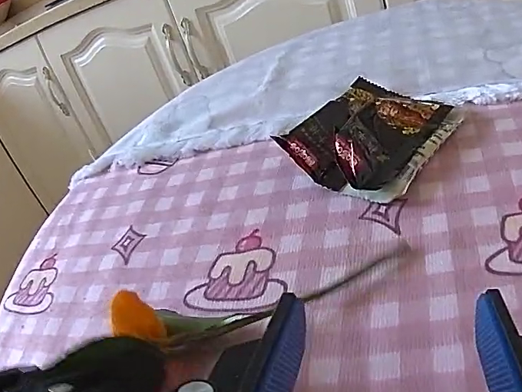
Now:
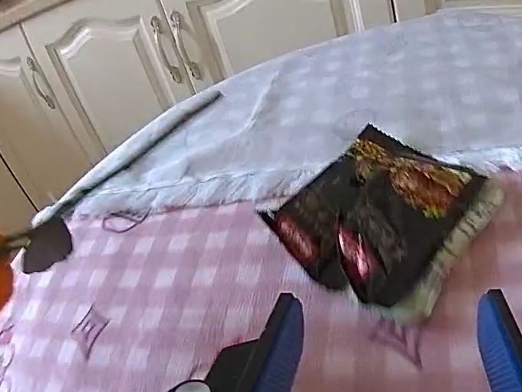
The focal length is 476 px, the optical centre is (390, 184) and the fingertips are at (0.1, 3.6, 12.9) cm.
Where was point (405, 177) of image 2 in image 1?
[387, 108]
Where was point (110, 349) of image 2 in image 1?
[146, 253]
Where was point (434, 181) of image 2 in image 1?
[410, 110]
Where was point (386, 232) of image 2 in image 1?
[372, 142]
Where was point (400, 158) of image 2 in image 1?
[384, 97]
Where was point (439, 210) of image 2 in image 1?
[414, 129]
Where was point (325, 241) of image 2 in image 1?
[325, 157]
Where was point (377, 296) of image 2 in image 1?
[365, 184]
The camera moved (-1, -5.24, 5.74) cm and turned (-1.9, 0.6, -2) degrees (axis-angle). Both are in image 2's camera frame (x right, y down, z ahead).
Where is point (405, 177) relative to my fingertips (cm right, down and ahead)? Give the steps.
Match in image 1: (387, 108)
Lens distortion: small
Without the rotation = (387, 108) rotated by (1.9, -0.6, 2) degrees = (385, 92)
Disparity in y = 92 - 177 = -85 px
Pixels from centre = 92 - 184 = -92 px
Depth = (focal length · move down - pixels from centre · move ahead) / disparity = (476 · (-5.24) - (-92) · 5.74) / (-85) = (-2494.24 - (-528.08)) / (-85) = -1966.16 / (-85) = 23.1 cm
Right of the camera = (x - centre x) · depth / focal length = (405 - 390) · 23.1 / 476 = 0.7 cm
Down from the camera = (y - centre y) · depth / focal length = (177 - 184) · 23.1 / 476 = -0.3 cm
From the fingertips = (right, down, depth) - fingertips = (0.7, -0.3, 23.1) - (0.1, 3.6, 12.9) = (0.6, -3.9, 10.2) cm
Between the fingers? no
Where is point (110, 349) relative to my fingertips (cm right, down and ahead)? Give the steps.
Match in image 1: (146, 253)
Lens distortion: too large to triangulate
Depth ≈ 18.9 cm
Right of the camera ≈ -13.4 cm
Down from the camera ≈ 7.9 cm
From the fingertips = (right, down, depth) - fingertips = (-13.4, 7.9, 18.9) - (0.1, 3.6, 12.9) = (-13.5, 4.3, 6.0) cm
Between the fingers? no
